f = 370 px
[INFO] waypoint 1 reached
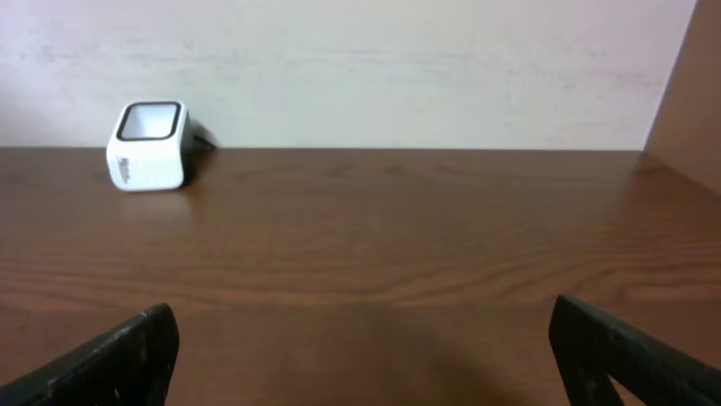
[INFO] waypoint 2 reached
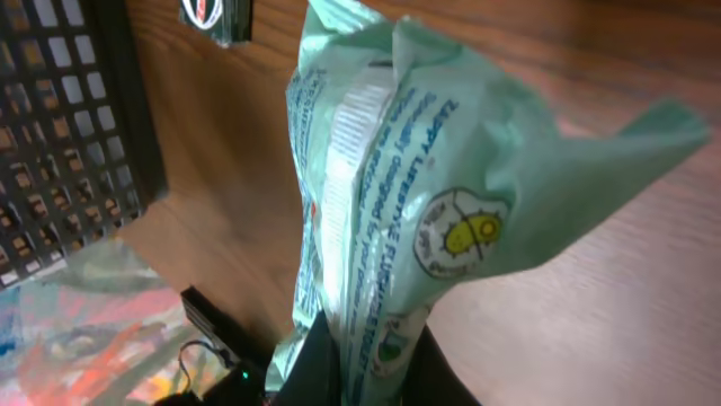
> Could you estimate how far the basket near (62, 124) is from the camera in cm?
~37.1 cm.
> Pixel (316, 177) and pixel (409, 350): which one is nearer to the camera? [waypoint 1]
Pixel (409, 350).
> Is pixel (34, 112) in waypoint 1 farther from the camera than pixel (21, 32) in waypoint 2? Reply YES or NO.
YES.
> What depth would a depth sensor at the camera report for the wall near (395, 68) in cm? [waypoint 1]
~55.6 cm.
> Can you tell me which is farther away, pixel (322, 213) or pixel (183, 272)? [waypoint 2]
Pixel (183, 272).
